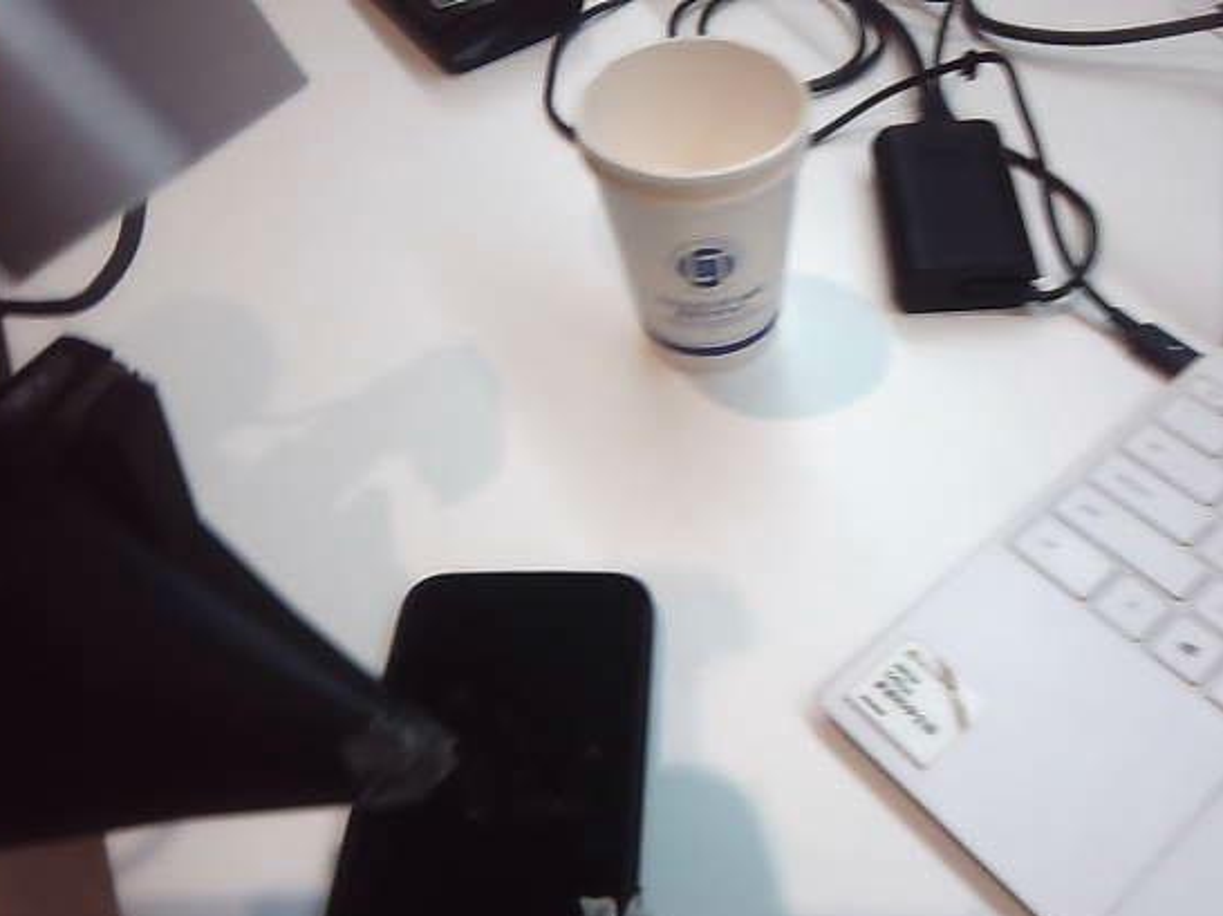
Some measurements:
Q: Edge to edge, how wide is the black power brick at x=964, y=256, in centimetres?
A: 4.9 cm
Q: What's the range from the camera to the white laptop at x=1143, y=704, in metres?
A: 0.288 m
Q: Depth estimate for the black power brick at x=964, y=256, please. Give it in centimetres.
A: 37.6 cm
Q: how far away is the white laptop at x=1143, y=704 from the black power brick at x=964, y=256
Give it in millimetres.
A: 176 mm
